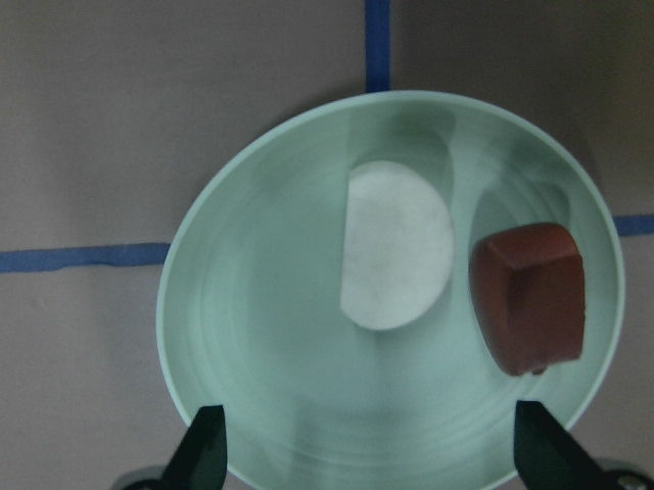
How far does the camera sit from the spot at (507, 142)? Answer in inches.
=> approximately 7.2 inches
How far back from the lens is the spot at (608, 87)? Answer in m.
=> approximately 0.200 metres
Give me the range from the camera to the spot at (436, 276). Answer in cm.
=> approximately 19.5 centimetres
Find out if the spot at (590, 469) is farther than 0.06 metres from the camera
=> yep
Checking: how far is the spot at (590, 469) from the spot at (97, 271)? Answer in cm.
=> approximately 19.7 centimetres
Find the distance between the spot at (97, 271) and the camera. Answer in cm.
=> approximately 21.1 centimetres
